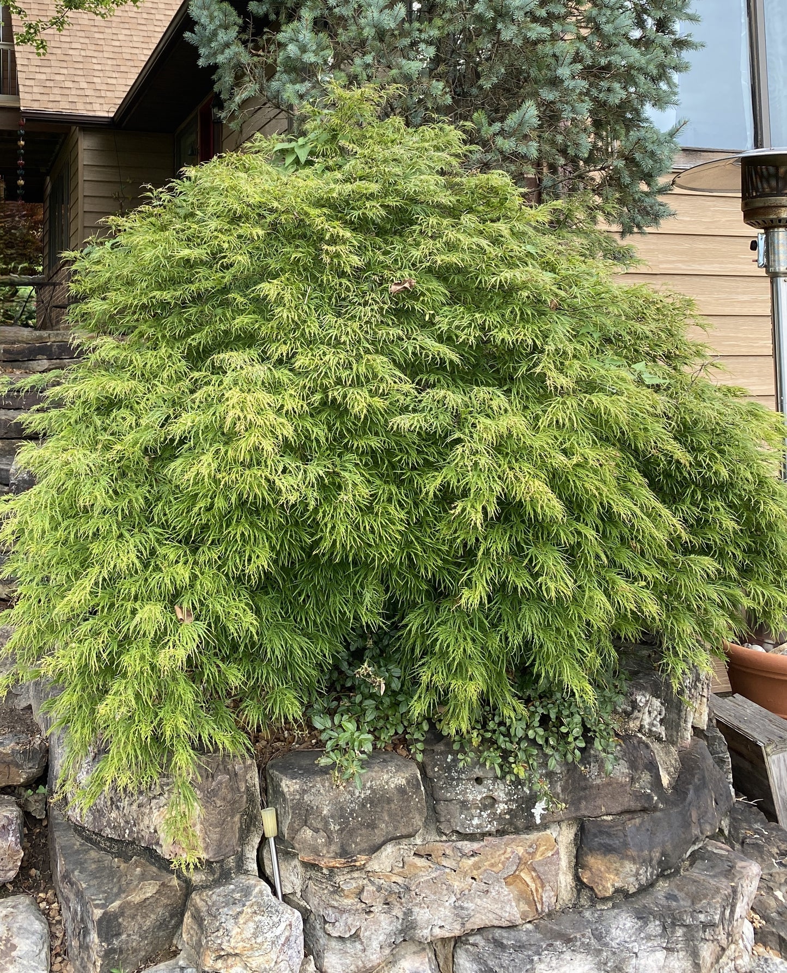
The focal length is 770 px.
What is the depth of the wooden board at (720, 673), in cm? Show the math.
Endpoints: (718, 657), (718, 694)
True size ≈ 24.5 cm
Apparent size = 694 - 657 = 37 px
Distance from the camera = focal length * true size / apparent size = 770 * 24.5 / 37 = 509.9 cm
